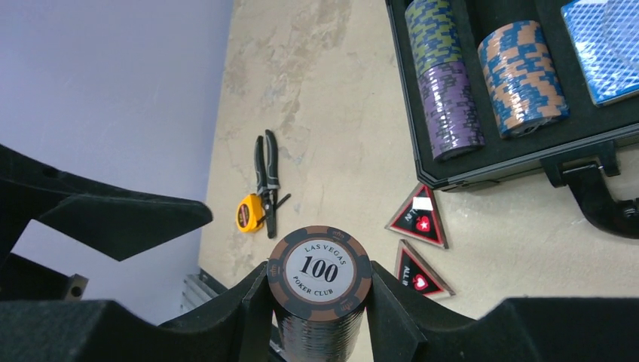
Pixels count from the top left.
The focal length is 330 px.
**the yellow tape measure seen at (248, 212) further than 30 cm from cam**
yes

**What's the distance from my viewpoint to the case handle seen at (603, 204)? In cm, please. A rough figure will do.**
Looks like 20 cm.

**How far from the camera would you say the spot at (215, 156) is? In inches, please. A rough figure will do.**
Around 28 in.

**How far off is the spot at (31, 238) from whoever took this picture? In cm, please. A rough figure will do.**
Maybe 56 cm.

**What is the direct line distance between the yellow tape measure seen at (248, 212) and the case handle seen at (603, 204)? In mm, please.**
Looks like 454 mm.

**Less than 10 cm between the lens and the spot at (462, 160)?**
no

